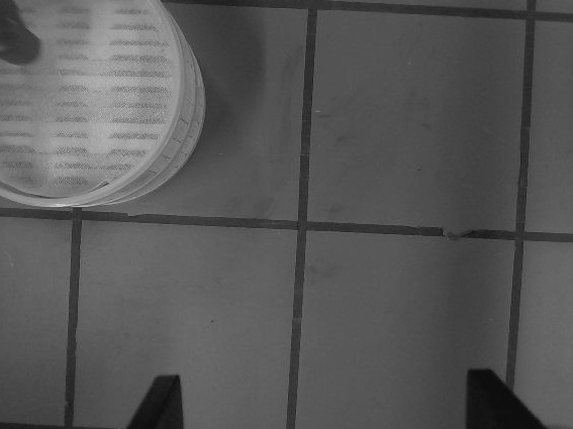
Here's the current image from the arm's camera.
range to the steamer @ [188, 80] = 395 millimetres.
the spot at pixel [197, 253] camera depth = 507 millimetres.
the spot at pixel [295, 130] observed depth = 502 millimetres.
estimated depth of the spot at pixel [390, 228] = 506 millimetres.
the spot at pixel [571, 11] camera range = 495 millimetres.
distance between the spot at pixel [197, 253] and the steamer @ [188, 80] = 193 millimetres.
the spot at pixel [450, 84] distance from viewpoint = 499 millimetres.
